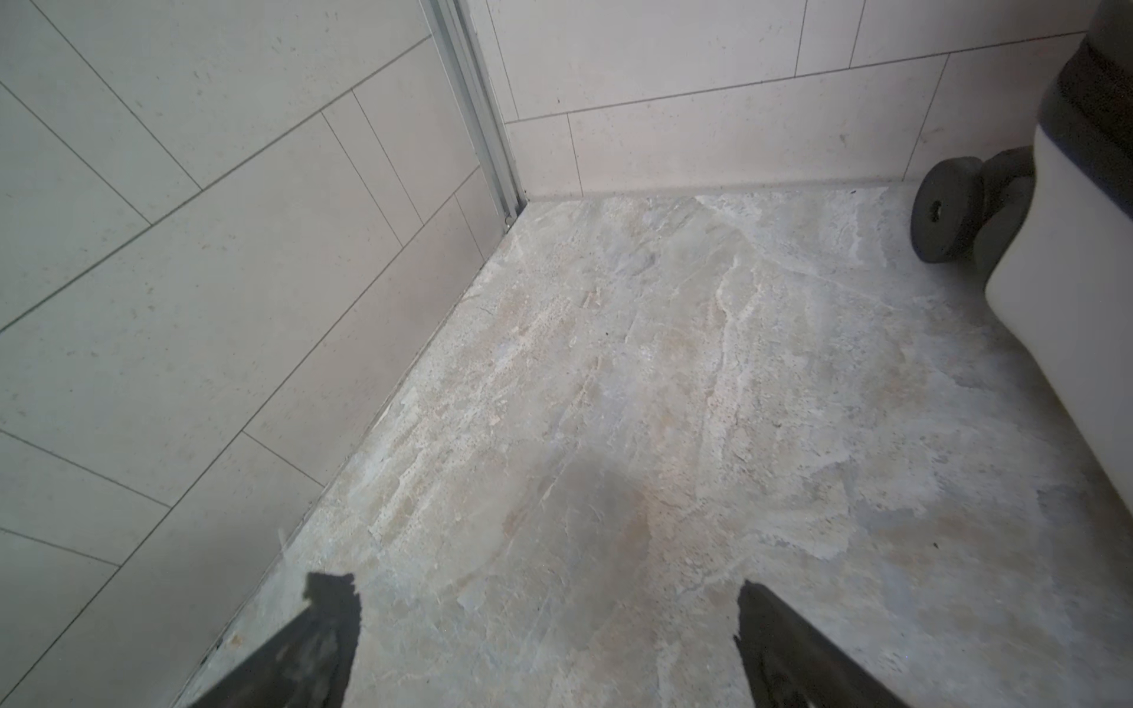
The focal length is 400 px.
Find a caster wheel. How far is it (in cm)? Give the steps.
Position in the image: (950, 195)
Edge pixels: (913, 210), (983, 210)
Span in pixels = 983 - 913 = 70 px
Actual span: about 4.4 cm
Depth = focal length * actual span / span in pixels = 400 * 4.4 / 70 = 25.1 cm
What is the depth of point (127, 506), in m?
0.249
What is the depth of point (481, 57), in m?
0.419
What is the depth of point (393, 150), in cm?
36.8
